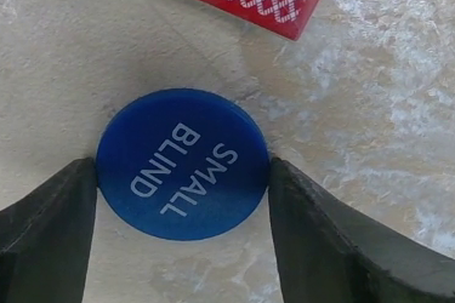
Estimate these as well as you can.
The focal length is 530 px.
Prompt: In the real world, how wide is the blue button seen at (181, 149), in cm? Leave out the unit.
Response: 4.6

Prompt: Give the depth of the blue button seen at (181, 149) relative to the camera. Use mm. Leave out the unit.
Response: 138

